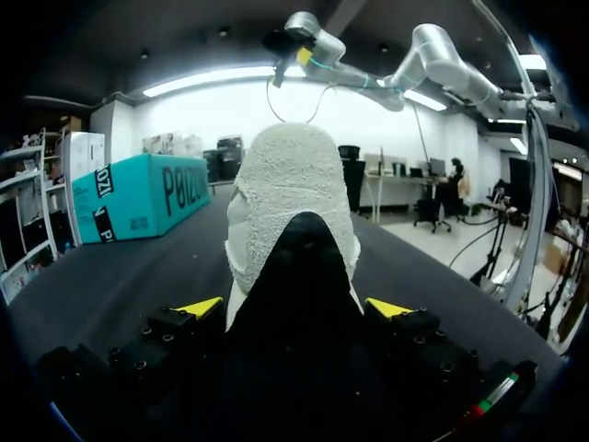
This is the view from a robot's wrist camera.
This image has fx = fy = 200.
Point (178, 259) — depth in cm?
22 cm.
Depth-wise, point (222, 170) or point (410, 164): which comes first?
Point (222, 170).
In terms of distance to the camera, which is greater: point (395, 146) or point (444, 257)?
Point (395, 146).
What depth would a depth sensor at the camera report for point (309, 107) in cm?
283 cm.
